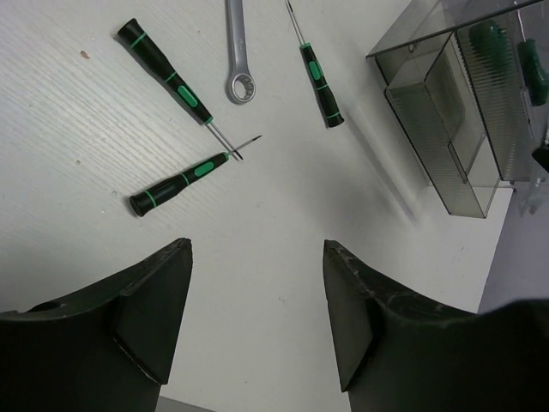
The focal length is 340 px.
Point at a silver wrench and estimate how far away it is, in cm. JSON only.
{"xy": [241, 75], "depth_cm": 32.1}
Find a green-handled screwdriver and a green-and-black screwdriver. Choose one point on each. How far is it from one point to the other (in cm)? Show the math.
Green-handled screwdriver: pixel (149, 199), depth ≈ 27.0 cm
Green-and-black screwdriver: pixel (134, 36), depth ≈ 25.6 cm
Difference in the image plane ≈ 12.5 cm
Depth difference = 27.0 - 25.6 = 1.4 cm
Distance = √(difference in the image plane² + depth difference²) = √(12.5² + 1.4²) = 12.6 cm
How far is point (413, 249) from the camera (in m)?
0.554
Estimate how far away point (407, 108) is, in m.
0.382
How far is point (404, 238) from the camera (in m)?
0.534
